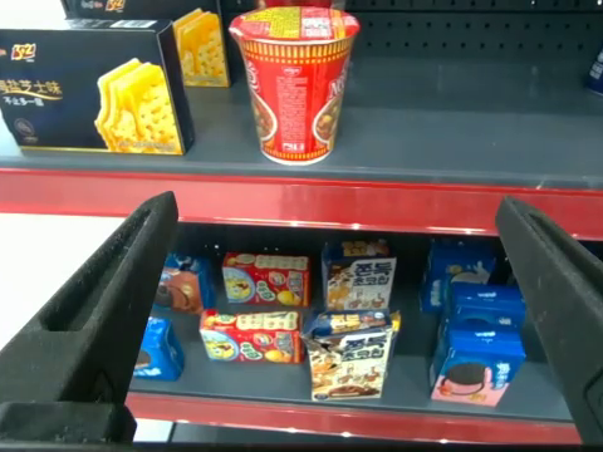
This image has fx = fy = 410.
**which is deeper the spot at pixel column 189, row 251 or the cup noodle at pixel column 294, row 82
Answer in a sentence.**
Of the spot at pixel column 189, row 251 and the cup noodle at pixel column 294, row 82, the more remote from the camera is the spot at pixel column 189, row 251.

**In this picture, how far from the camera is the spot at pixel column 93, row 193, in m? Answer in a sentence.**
Seen from the camera, the spot at pixel column 93, row 193 lies at a depth of 0.34m.

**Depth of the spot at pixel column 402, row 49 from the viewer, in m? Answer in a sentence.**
In this image, the depth of the spot at pixel column 402, row 49 is roughly 0.53m.

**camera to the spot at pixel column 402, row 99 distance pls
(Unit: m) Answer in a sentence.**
In camera coordinates, the spot at pixel column 402, row 99 has a depth of 0.43m.

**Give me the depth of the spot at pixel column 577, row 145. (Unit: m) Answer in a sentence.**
The z-distance from the camera to the spot at pixel column 577, row 145 is 0.35m.

